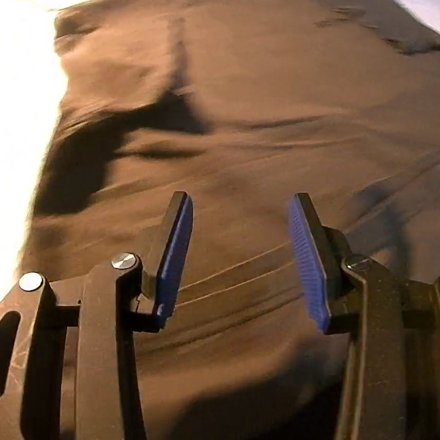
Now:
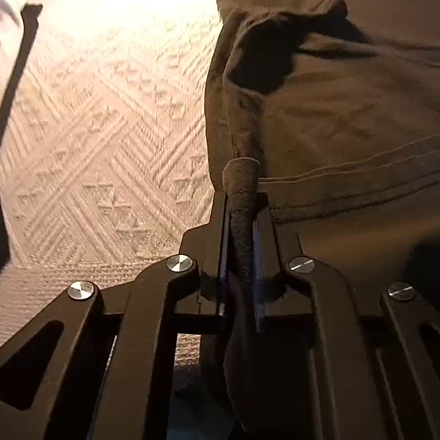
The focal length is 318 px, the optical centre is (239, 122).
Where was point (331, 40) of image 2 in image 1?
[156, 137]
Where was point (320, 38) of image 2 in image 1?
[144, 135]
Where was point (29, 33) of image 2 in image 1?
out of view
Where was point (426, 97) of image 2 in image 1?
[263, 199]
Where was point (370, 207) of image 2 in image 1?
[156, 354]
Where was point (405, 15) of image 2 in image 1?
[267, 75]
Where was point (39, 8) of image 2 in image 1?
out of view
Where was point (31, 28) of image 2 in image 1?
out of view
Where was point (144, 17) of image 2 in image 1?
out of view
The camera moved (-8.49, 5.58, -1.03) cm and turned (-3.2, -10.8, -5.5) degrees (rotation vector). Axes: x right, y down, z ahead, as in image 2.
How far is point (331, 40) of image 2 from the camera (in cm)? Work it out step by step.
In image 1: (156, 137)
Lens distortion: too large to triangulate
Depth by eye ≈ 22.6 cm
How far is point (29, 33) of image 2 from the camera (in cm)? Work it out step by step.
In image 1: out of view, so can't triangulate
Depth by eye ≈ 26.3 cm
